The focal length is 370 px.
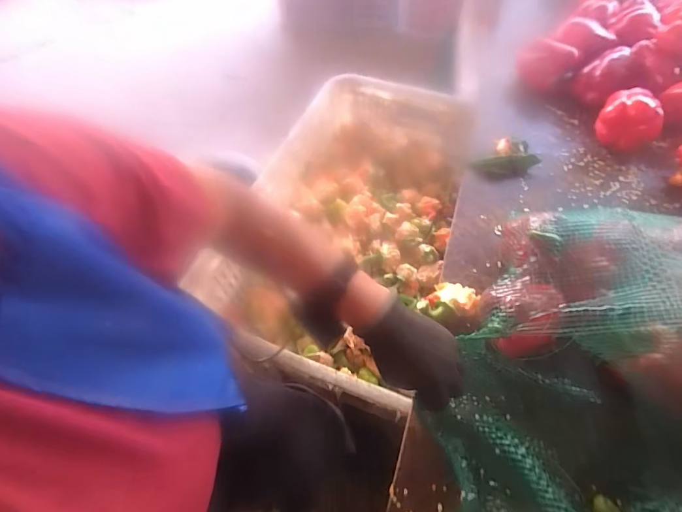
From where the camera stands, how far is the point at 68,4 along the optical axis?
4.268ft

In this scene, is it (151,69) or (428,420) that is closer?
(428,420)

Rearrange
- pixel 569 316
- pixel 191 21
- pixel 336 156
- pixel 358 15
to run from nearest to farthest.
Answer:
pixel 569 316, pixel 336 156, pixel 191 21, pixel 358 15

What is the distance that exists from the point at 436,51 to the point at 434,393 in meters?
1.275

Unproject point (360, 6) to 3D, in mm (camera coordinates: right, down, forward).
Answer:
(86, -1070, 1590)

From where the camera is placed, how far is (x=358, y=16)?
1.642 metres

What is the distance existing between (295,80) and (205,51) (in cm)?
37.0

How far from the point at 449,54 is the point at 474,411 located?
123.9 cm

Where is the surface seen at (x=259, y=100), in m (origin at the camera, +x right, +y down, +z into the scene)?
(-0.341, -0.653, 1.552)

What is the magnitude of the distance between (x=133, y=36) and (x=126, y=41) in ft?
0.112

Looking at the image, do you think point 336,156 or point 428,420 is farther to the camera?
point 336,156

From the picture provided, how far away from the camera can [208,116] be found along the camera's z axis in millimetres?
1584

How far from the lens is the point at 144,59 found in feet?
4.786

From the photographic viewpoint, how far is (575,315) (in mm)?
418

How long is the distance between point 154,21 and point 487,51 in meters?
1.240

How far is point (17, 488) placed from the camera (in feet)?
0.518

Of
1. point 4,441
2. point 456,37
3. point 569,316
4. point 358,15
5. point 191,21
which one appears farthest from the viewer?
point 358,15

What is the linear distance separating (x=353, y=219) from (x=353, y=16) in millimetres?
1393

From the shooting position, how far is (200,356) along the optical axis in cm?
27.1

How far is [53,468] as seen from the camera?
0.554 feet

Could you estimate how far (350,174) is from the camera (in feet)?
2.476

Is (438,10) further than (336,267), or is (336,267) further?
(438,10)

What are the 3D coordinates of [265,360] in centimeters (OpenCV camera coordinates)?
(-10.1, 13.9, 49.5)
